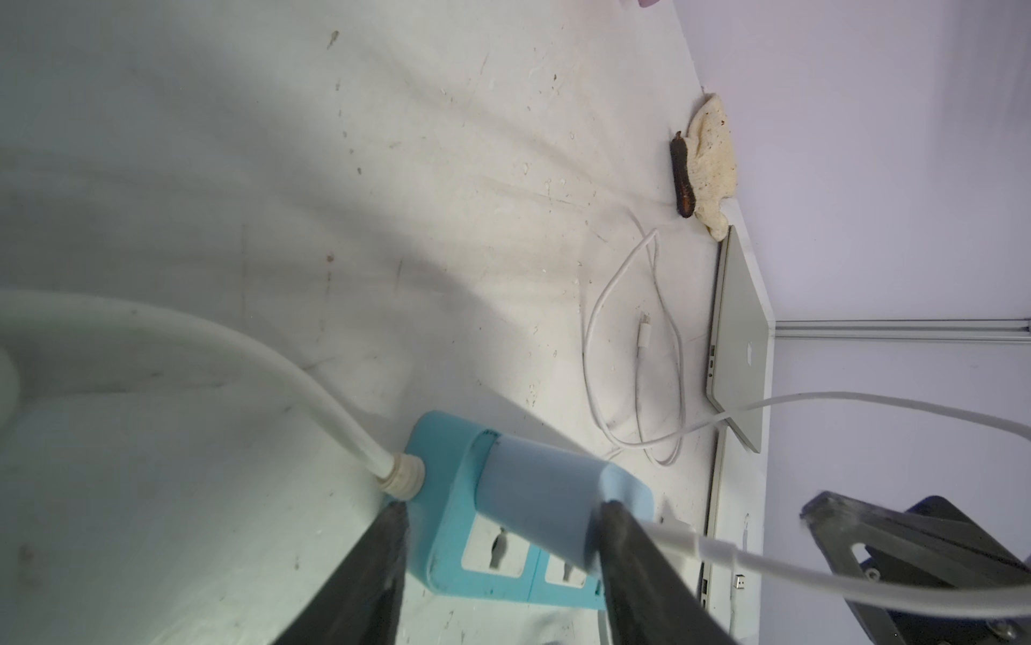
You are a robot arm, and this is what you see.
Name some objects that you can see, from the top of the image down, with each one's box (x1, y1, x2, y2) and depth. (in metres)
beige cloth: [686, 95, 737, 241], 0.404 m
dark brown cylindrical object: [670, 131, 695, 218], 0.344 m
silver laptop: [706, 227, 769, 453], 0.493 m
blue power strip: [406, 411, 605, 610], 0.122 m

